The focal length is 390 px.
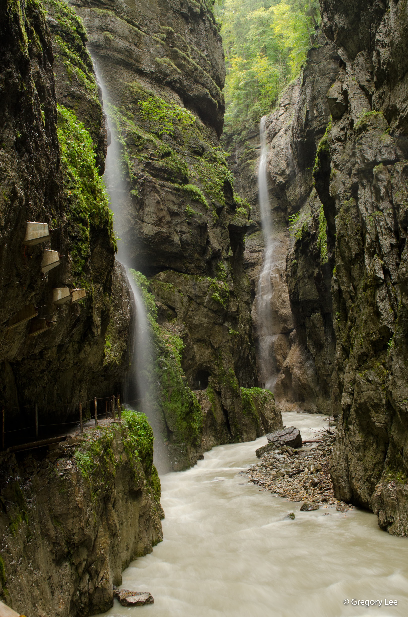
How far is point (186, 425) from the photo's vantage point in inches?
639

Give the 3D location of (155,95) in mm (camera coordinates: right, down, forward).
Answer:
(-3027, -13355, 24500)

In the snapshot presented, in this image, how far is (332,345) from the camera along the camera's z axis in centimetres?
2739

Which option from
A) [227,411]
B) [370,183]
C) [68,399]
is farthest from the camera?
[227,411]

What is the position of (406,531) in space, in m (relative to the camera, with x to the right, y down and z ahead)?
(4.12, 4.52, 7.93)

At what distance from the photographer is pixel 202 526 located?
33.8 feet

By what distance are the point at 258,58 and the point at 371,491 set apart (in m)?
47.6

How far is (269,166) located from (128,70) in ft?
57.9

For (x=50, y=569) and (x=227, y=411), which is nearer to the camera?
(x=50, y=569)

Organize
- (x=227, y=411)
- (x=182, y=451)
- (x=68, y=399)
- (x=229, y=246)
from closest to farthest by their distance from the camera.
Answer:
(x=68, y=399), (x=182, y=451), (x=227, y=411), (x=229, y=246)

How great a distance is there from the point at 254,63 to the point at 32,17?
4758 cm

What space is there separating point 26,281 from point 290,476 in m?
11.7

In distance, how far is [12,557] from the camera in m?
4.62

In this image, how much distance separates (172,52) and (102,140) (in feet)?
61.0

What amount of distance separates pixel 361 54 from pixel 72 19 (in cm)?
996

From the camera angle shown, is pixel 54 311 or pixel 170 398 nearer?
pixel 54 311

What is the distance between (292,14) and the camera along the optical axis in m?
31.3

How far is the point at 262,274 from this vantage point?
37.4 m

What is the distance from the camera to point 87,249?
7762 millimetres

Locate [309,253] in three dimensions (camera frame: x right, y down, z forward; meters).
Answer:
(7.31, -3.78, 27.05)

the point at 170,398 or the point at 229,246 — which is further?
the point at 229,246

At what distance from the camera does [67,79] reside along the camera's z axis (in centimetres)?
1222

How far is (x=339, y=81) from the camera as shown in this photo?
14258 mm
